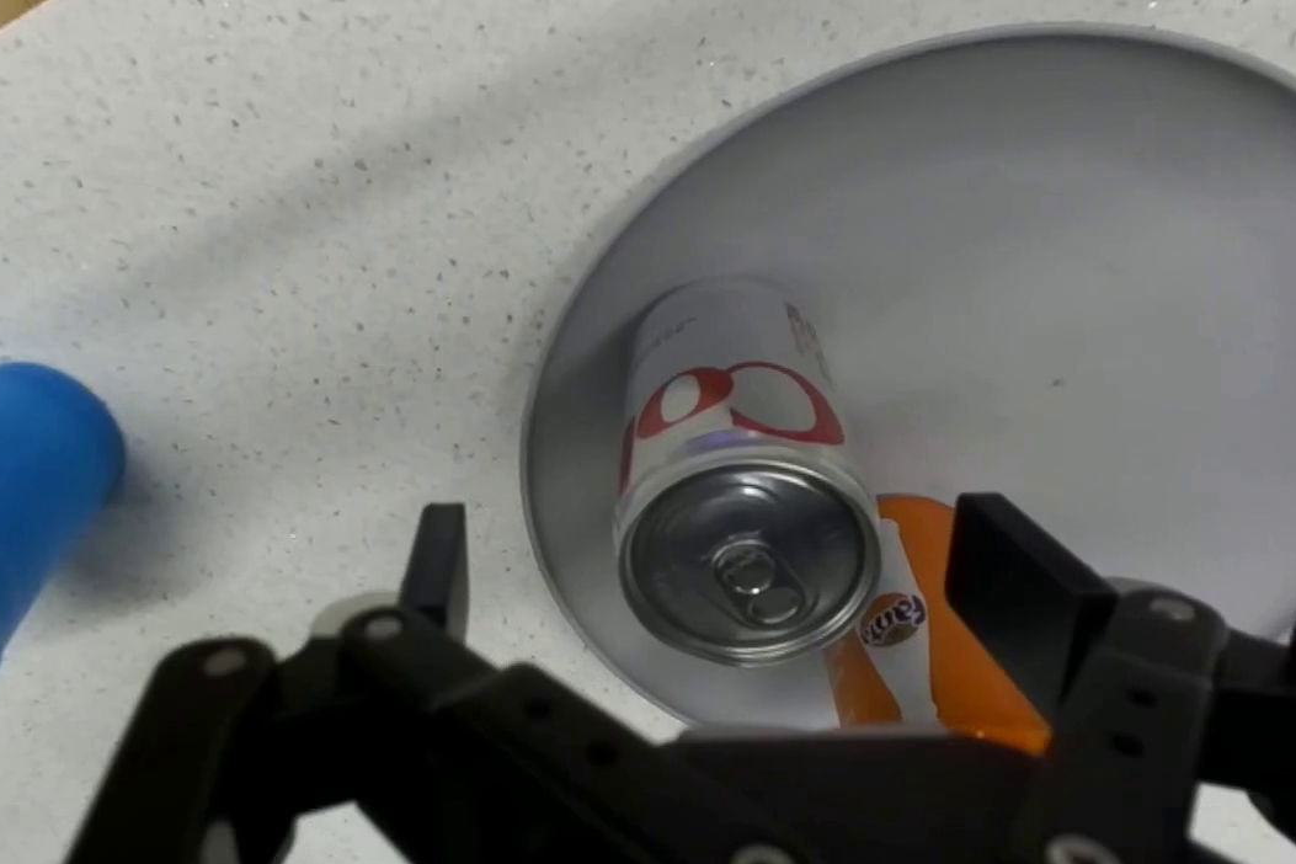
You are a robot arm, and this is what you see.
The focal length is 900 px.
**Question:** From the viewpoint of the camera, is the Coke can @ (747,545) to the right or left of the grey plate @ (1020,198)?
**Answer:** left

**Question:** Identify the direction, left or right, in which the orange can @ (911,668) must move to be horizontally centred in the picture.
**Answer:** left

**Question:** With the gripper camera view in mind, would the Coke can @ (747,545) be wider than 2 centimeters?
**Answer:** Yes.

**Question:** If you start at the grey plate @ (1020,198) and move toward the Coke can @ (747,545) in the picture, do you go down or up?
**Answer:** down

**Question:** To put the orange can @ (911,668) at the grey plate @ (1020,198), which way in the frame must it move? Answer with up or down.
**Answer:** up

